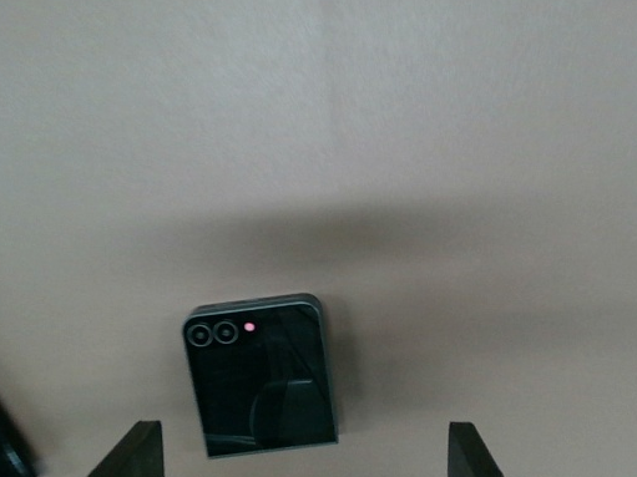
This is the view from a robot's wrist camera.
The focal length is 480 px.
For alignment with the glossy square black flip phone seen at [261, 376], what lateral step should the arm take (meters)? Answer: 0.029 meters left to line up with the glossy square black flip phone seen at [261, 376].
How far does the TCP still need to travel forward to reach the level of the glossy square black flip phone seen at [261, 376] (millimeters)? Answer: The glossy square black flip phone seen at [261, 376] is 86 millimeters ahead.
